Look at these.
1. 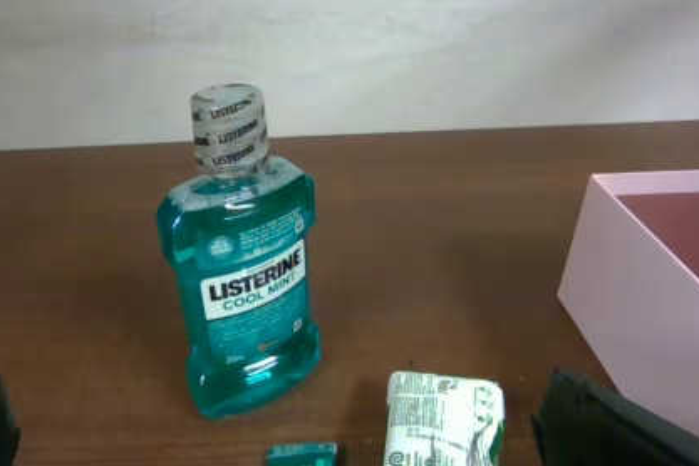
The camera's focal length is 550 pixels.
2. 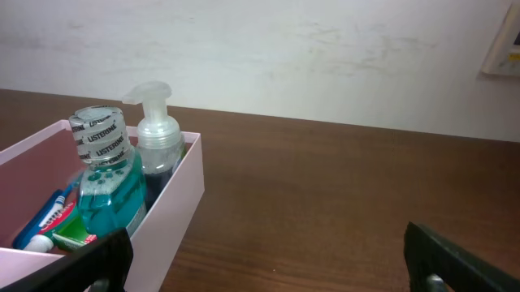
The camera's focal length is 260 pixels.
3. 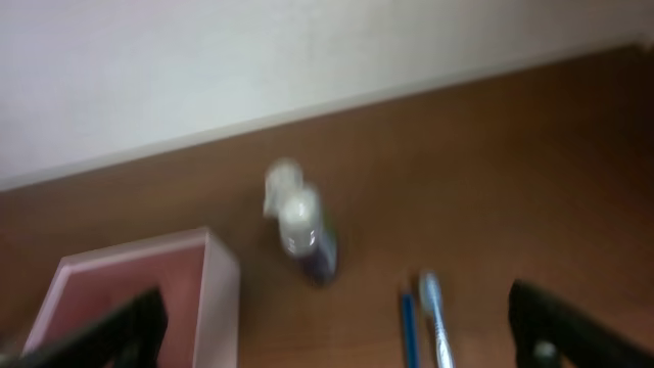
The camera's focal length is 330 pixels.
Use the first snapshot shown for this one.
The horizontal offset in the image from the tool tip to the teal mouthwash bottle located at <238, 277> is 1.8 centimetres left.
